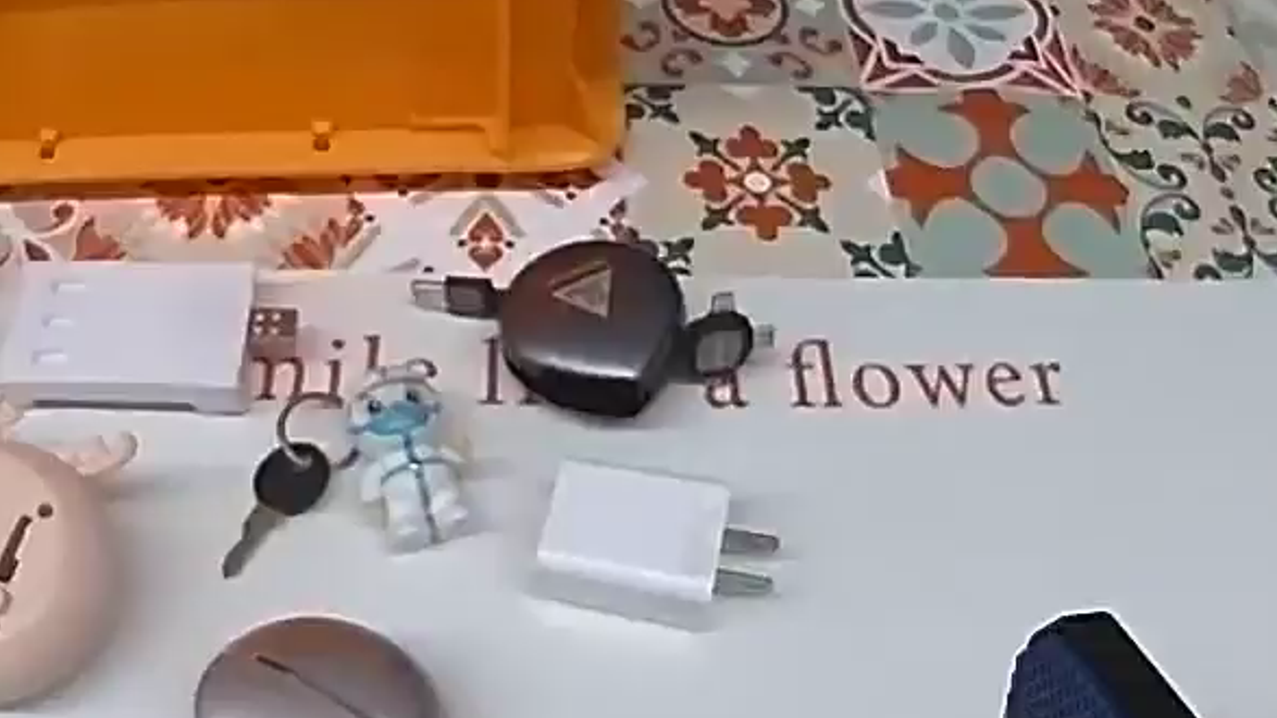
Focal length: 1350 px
Prompt: left or right: which way does the key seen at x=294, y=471 go to reach the charger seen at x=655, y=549?
Response: Right

Prompt: Is the charger under 0.02 meters wide? True or false?
Response: False

